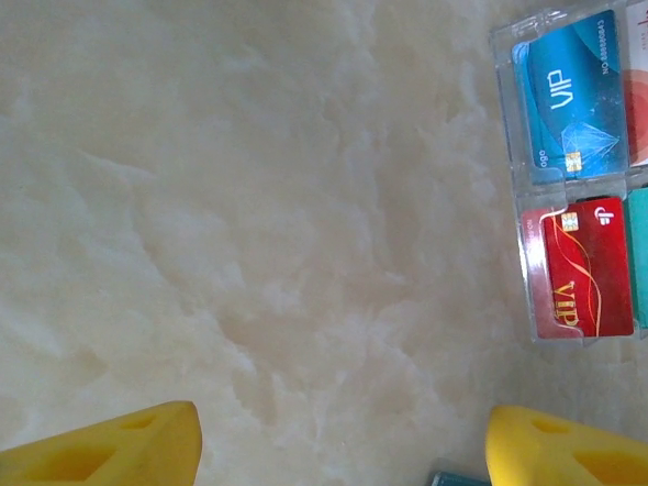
Turned upside down, would this picture show the thin credit card near (584, 236) on the gripper's right? Return JSON.
Answer: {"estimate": "no"}
Pushing it away from the image centre, which direction does the blue credit card near (568, 70) go: left or right? Return JSON.
Answer: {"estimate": "right"}
With x growing to the right, is centre_x minus the blue credit card near (568, 70)'s x greater than zero? Return JSON.
Answer: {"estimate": "no"}
From the camera's perspective, should a hand pushing the thin credit card near (584, 236) sideways toward the gripper start on its left or right side? Return JSON.
Answer: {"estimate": "right"}
